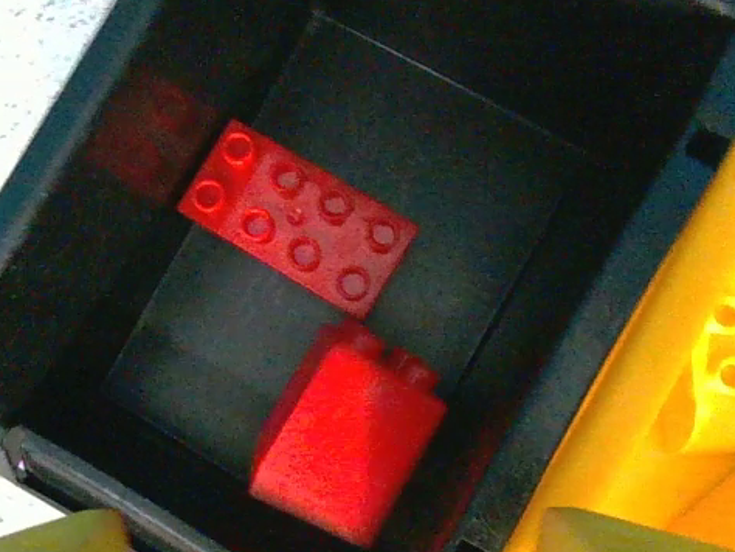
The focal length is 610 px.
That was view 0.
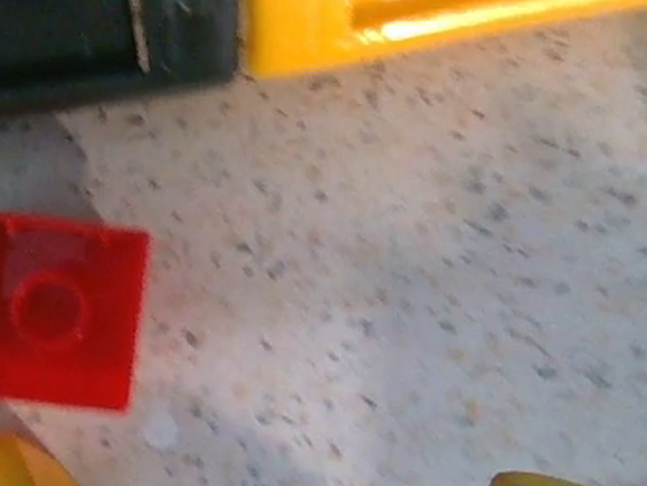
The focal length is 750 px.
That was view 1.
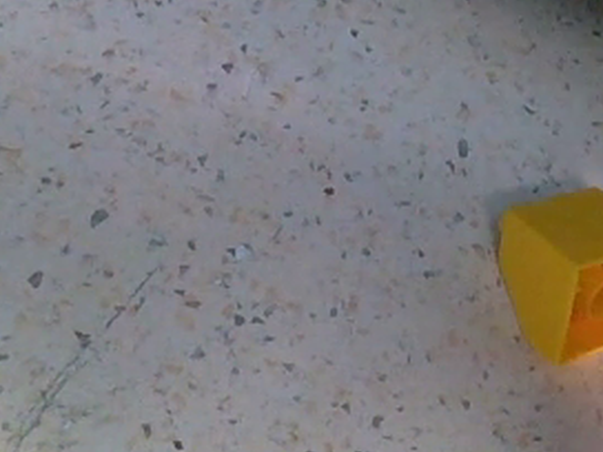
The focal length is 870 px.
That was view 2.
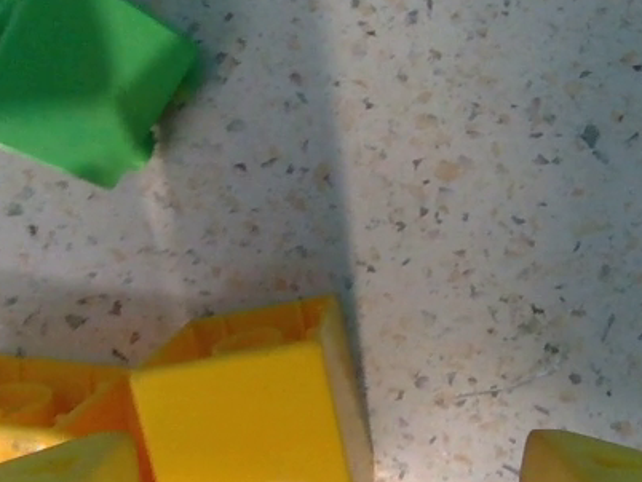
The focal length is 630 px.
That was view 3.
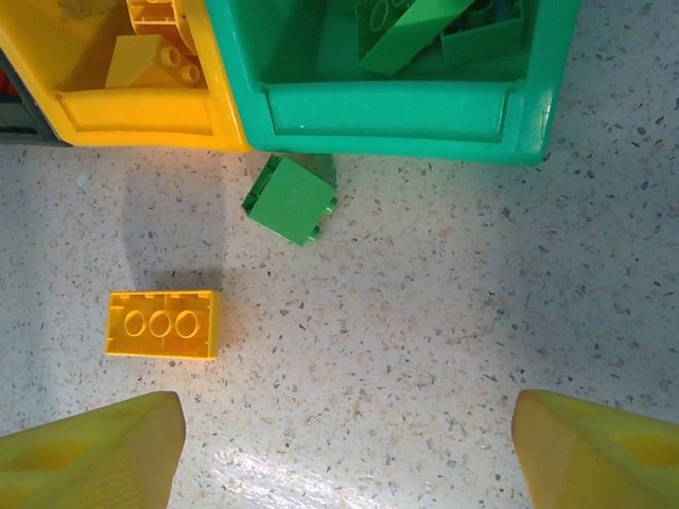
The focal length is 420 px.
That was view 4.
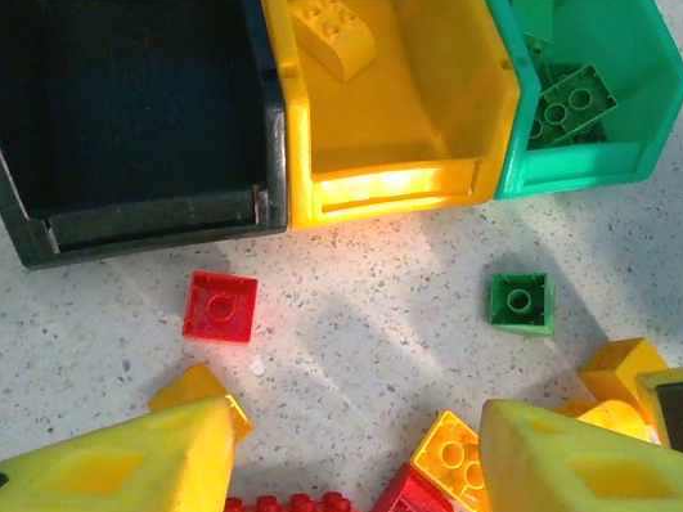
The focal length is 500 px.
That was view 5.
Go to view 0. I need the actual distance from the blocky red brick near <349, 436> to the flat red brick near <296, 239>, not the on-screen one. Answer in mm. 57
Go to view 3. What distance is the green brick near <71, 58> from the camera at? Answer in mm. 99
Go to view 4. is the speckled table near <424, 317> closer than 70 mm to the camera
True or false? False
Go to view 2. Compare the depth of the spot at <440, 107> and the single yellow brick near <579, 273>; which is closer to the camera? single yellow brick near <579, 273>
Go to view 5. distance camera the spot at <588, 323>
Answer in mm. 317
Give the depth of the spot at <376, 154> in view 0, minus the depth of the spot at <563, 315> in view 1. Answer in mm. 28
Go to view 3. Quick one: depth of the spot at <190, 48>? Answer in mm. 110
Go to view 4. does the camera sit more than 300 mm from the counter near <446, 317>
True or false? False
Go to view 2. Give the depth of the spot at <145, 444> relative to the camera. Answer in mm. 186
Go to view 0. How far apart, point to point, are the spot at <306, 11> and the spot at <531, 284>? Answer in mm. 110
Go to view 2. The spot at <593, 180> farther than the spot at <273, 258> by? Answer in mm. 35
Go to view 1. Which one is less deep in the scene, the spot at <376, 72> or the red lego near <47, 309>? red lego near <47, 309>
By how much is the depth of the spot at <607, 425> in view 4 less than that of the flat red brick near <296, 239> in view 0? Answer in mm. 100
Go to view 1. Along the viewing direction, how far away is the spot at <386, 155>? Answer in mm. 158
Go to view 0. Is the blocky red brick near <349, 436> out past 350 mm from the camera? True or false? False
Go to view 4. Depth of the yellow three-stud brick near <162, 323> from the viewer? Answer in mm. 201
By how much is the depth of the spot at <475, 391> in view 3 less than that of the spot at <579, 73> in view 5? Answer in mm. 173
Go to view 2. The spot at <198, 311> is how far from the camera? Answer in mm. 198
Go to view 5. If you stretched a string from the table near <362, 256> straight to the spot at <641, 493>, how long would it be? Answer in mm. 228
